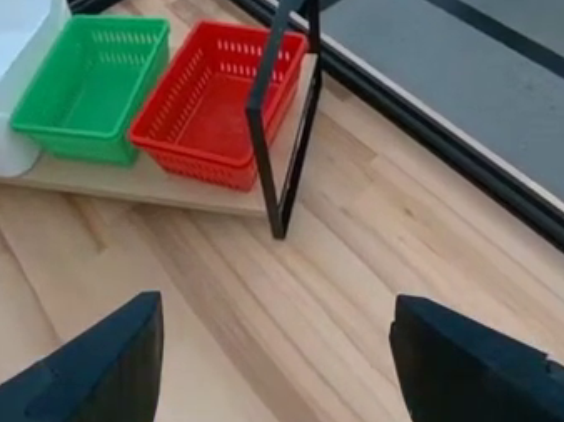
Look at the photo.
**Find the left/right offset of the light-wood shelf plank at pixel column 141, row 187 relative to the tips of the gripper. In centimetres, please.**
left 10.0

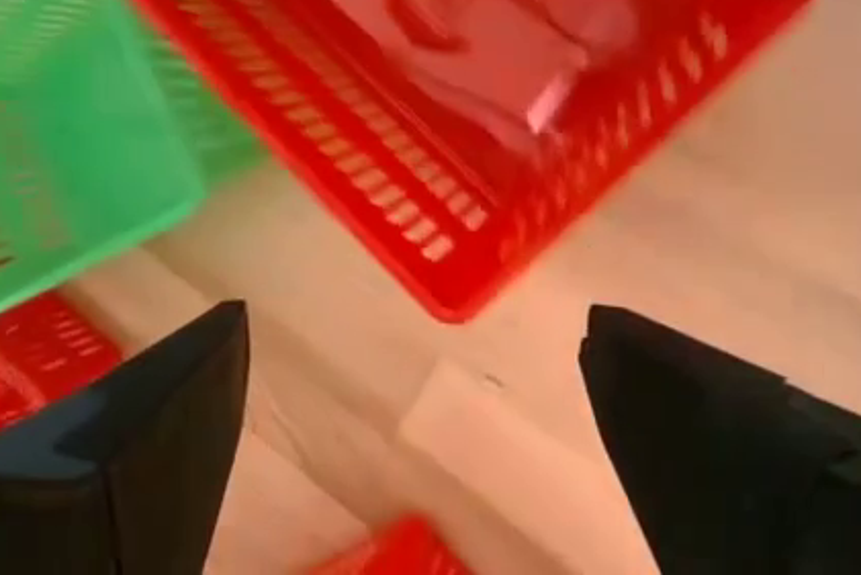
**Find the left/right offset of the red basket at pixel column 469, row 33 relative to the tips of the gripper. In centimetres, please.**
right 2.2

